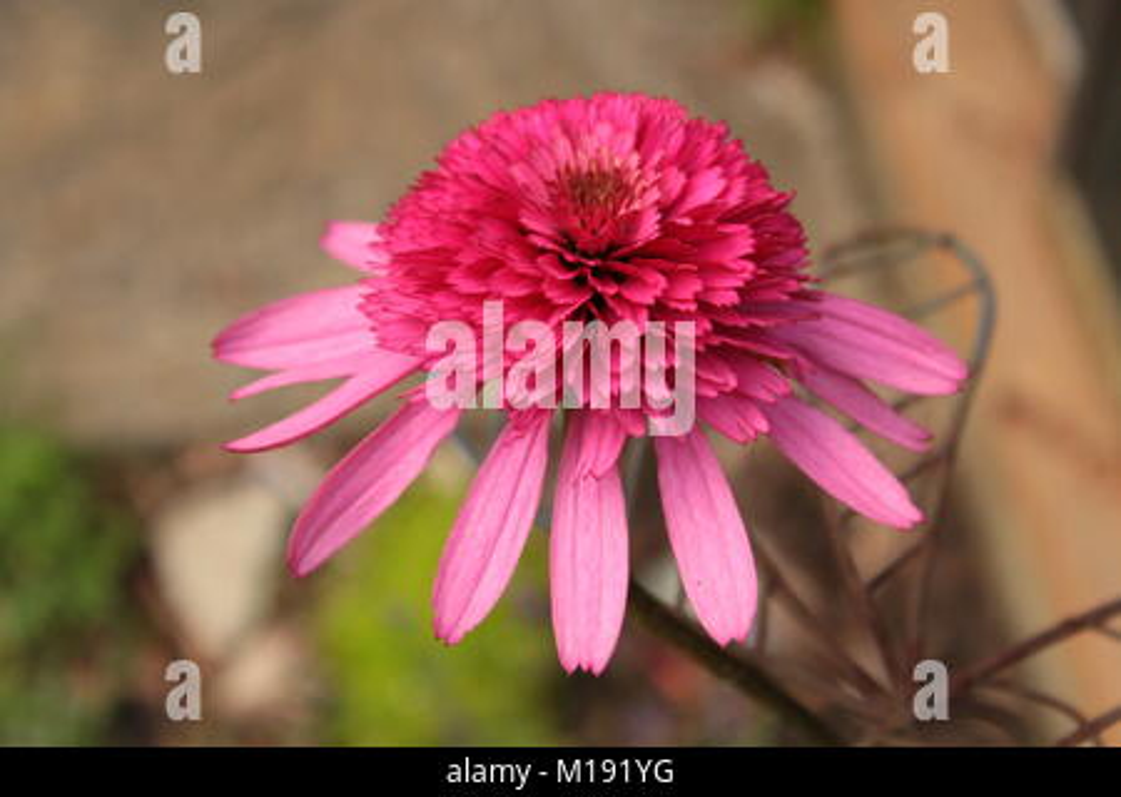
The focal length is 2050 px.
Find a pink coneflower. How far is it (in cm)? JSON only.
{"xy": [589, 260], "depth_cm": 22.6}
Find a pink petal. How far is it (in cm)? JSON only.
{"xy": [589, 544], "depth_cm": 21.9}
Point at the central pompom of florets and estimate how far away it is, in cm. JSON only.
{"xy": [591, 230], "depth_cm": 22.7}
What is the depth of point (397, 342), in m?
0.226
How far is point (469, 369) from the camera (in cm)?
22.0
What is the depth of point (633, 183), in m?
0.229
